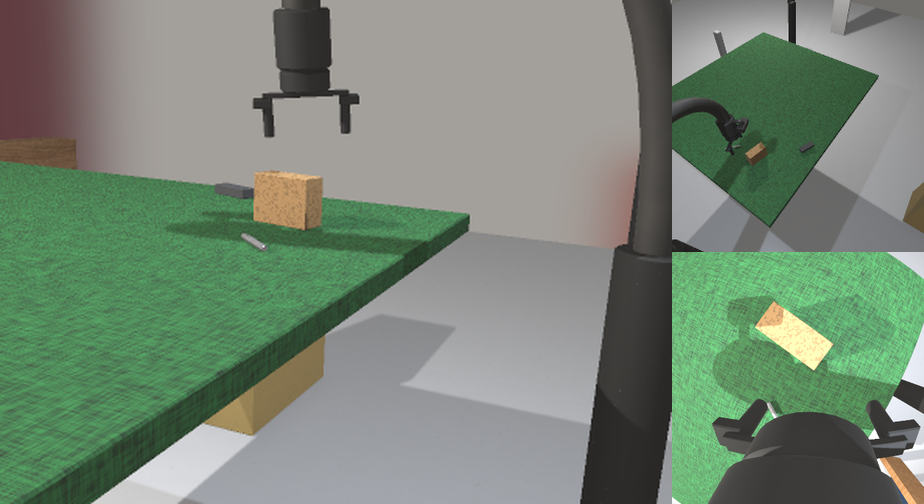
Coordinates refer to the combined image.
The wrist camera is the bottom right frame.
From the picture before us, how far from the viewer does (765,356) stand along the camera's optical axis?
0.257 meters

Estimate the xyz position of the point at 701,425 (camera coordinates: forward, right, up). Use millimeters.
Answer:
(296, -216, -106)

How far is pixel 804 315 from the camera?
24.0 centimetres

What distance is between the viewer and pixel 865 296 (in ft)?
0.740

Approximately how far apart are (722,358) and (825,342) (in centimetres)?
19.1

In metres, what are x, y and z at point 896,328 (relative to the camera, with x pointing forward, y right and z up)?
(0.231, 0.176, 0.087)

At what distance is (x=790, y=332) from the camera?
18.0 cm

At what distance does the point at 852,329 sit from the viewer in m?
0.239

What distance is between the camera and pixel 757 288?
0.236m

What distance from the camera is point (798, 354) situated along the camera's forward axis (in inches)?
7.24

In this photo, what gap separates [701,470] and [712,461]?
0.076 metres

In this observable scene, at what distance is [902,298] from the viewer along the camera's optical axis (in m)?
0.219

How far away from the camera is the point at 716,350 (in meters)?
0.262

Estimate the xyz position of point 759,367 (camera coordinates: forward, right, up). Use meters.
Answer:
(0.261, -0.066, 0.017)
